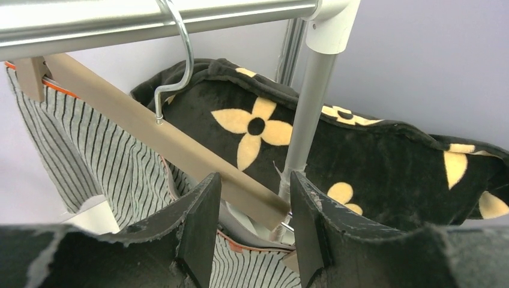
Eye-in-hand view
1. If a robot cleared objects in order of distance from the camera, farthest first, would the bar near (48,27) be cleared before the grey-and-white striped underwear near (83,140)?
No
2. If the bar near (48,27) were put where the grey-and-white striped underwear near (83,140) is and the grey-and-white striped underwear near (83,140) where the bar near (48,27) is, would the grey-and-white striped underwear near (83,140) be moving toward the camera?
Yes
